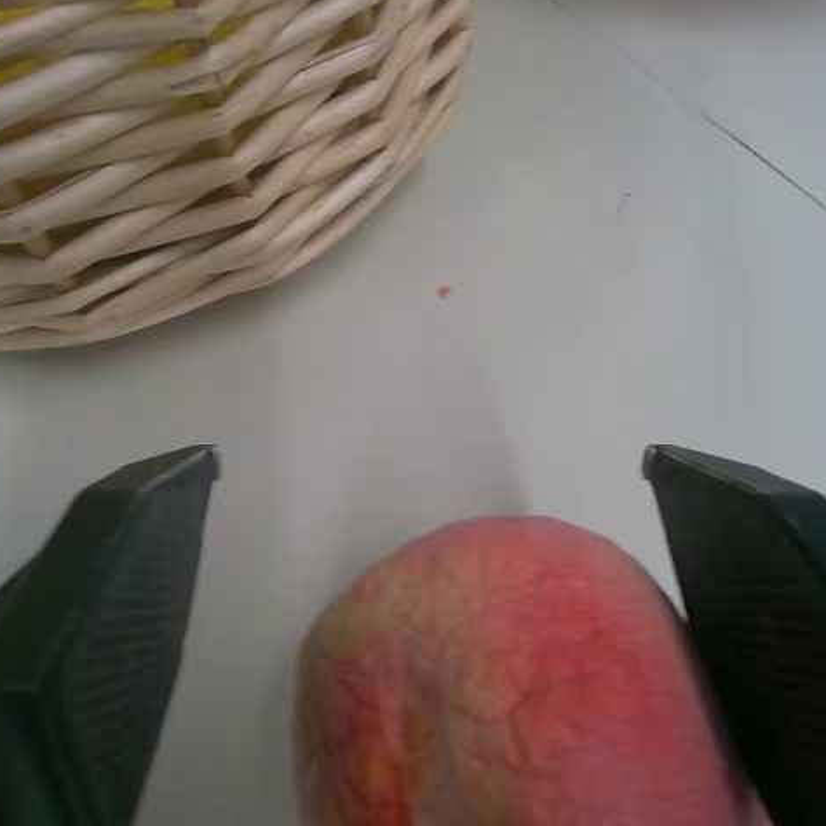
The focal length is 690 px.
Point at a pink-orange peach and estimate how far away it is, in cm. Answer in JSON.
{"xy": [501, 678], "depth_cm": 6.9}
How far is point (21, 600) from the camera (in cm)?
6.0
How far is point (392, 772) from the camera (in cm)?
6.7
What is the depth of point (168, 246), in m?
0.13
